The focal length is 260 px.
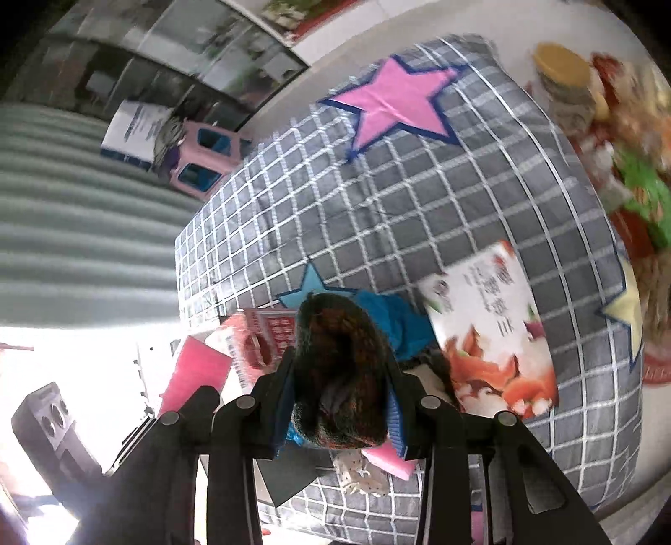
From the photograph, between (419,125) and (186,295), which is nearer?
(419,125)

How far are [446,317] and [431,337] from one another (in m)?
0.053

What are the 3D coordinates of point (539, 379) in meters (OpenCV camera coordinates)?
(0.162, 0.075, 0.152)

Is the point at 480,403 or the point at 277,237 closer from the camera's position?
the point at 480,403

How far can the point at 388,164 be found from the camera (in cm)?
30.2

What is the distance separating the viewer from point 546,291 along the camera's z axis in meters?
0.202

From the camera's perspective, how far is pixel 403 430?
0.068 metres

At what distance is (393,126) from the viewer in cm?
29.9

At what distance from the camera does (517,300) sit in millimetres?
170

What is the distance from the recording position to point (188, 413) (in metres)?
0.138

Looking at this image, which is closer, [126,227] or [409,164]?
[409,164]

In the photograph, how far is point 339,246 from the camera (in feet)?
1.097

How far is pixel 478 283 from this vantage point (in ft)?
0.619

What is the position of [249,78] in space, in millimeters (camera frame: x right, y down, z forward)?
(-510, -1200, 1064)

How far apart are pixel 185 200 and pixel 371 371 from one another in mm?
1579

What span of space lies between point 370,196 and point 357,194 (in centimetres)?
2.0

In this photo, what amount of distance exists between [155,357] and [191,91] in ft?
6.963

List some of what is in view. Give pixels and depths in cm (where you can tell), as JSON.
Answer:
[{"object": "pale yellow star", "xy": [627, 310]}, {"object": "small blue star", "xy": [310, 285], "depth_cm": 35.7}]
